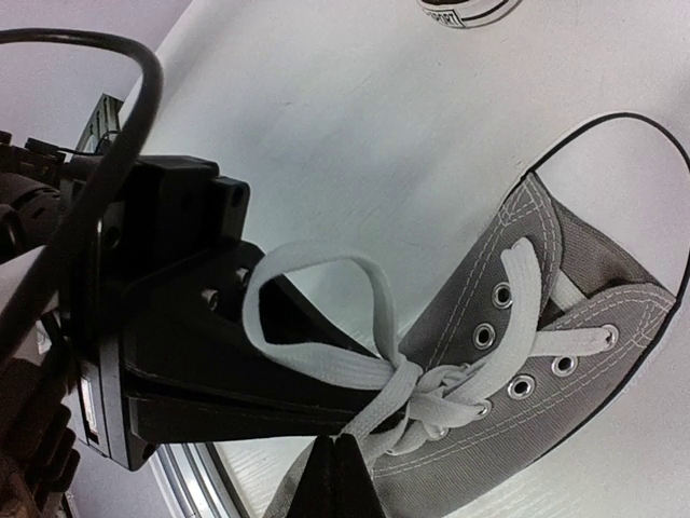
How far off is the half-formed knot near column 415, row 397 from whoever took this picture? 115 mm
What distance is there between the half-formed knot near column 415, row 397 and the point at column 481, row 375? 24 mm
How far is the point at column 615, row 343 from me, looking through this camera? 97 mm
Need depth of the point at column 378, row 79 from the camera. 214 mm
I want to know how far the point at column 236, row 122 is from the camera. 292 mm
